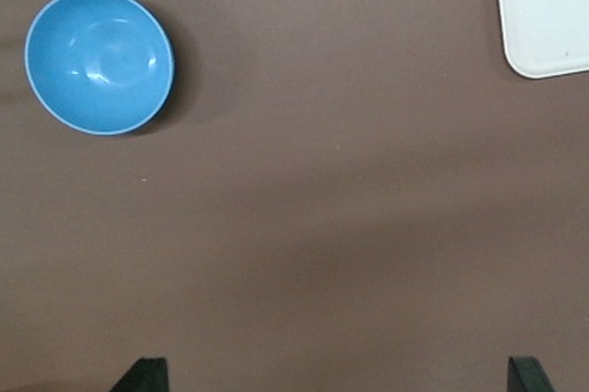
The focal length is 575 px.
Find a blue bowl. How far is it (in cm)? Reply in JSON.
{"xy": [98, 61], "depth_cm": 56.7}
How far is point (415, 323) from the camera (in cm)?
64.5
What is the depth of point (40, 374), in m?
0.64
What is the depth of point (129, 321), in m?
0.63
